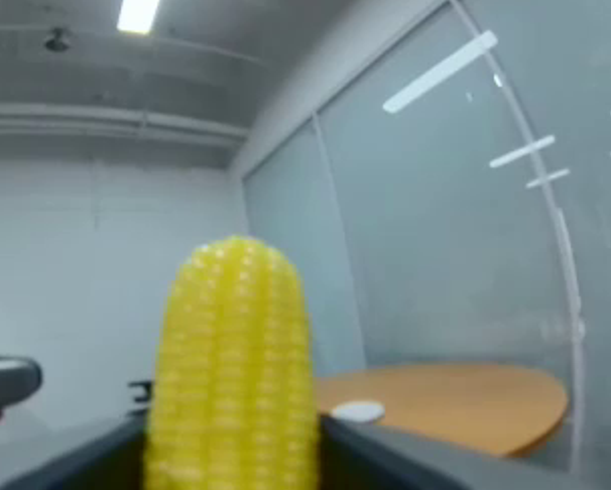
Point to a yellow corn cob. Don't guess: give "n/a" if it isn't shown. (224, 488)
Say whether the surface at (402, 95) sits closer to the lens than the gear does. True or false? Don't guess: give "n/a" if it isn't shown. n/a
